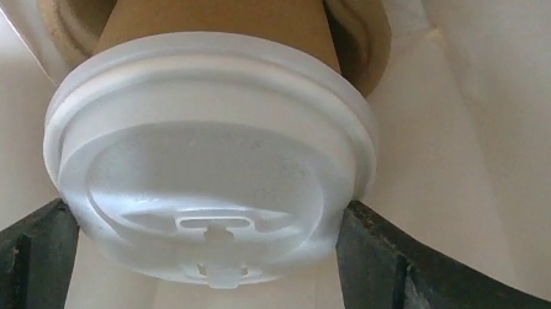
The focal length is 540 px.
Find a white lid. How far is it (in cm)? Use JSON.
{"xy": [212, 133], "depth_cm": 11.3}
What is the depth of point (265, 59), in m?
0.11
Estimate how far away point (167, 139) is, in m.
0.11
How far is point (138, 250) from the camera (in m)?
0.15
